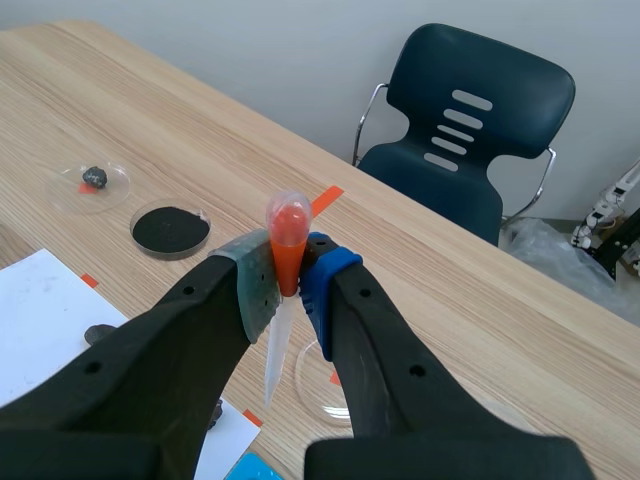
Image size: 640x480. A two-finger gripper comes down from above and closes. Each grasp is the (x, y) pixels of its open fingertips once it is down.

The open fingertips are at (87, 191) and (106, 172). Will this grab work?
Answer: Yes

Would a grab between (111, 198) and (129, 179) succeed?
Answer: No

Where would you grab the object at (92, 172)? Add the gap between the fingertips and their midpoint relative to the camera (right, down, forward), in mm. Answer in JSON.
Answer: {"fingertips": [[79, 176], [115, 187]], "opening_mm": 47, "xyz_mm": [-281, -70, 477]}

